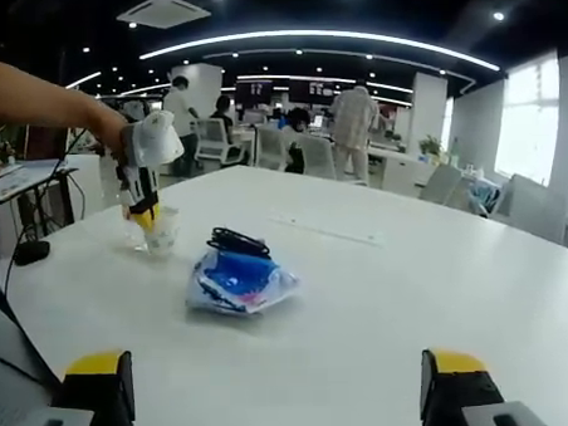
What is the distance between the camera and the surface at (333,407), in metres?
0.21 metres.
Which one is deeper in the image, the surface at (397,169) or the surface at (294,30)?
The surface at (294,30).
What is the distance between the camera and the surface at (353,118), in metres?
2.64 metres.
